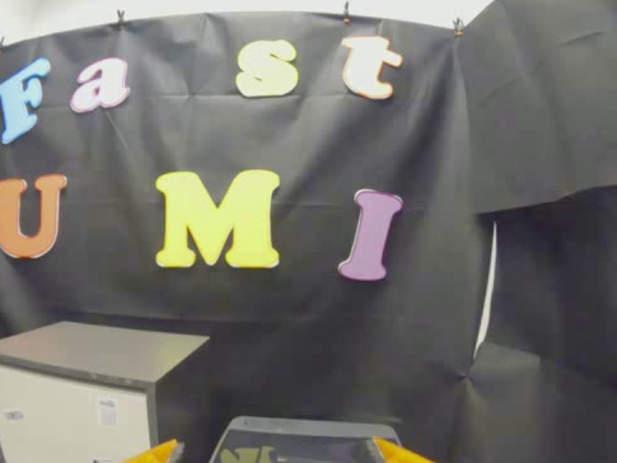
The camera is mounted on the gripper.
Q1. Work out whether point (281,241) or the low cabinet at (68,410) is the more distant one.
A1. point (281,241)

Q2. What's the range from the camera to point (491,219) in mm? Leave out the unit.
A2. 1118

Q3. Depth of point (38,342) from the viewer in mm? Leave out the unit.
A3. 607

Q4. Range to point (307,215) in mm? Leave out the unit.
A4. 1163

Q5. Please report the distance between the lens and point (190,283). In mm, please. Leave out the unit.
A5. 1144

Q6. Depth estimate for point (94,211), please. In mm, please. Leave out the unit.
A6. 1133

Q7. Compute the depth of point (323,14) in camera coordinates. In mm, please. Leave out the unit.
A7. 1206

